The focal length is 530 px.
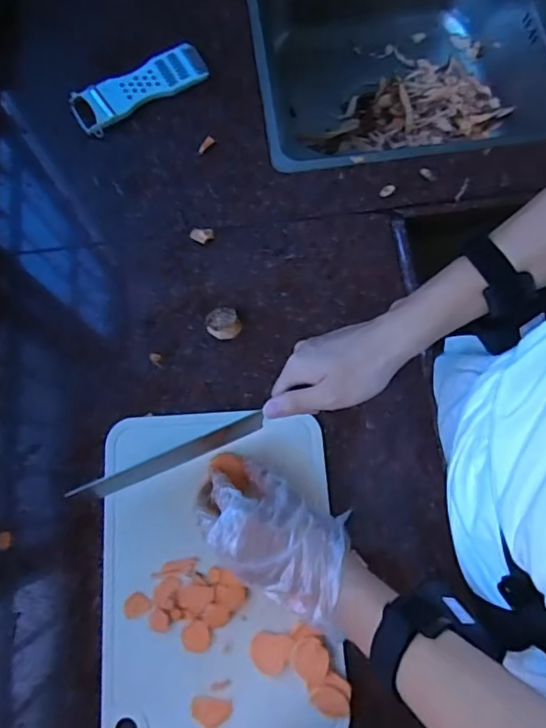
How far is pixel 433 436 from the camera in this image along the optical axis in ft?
1.858

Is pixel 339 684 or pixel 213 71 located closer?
pixel 339 684

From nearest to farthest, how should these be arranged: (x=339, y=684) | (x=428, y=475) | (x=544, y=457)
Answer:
(x=544, y=457) < (x=339, y=684) < (x=428, y=475)

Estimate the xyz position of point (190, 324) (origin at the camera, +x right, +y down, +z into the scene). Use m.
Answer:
(-0.091, -0.044, 0.573)

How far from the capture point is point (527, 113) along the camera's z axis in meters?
0.767

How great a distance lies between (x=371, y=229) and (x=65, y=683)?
545mm

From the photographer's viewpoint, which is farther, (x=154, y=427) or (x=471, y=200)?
(x=471, y=200)

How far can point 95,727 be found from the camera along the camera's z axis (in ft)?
1.644

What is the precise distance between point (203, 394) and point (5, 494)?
0.717 ft

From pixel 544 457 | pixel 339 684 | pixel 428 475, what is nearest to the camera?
pixel 544 457

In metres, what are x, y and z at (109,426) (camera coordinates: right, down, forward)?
(-0.170, 0.063, 0.548)

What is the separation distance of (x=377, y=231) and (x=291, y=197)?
0.105m

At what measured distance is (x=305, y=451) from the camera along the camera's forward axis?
538 mm

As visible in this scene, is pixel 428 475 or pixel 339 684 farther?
pixel 428 475

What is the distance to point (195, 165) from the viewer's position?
1.980ft

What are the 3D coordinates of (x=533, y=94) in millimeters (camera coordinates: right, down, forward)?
(368, -384, 748)

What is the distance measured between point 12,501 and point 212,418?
0.213 meters

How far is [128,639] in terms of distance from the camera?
50.9 centimetres

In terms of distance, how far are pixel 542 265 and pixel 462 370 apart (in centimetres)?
11.8

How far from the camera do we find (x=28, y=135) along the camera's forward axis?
1.932 feet

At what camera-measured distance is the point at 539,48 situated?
2.343ft

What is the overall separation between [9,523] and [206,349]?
25.8cm

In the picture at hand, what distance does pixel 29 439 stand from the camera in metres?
0.539
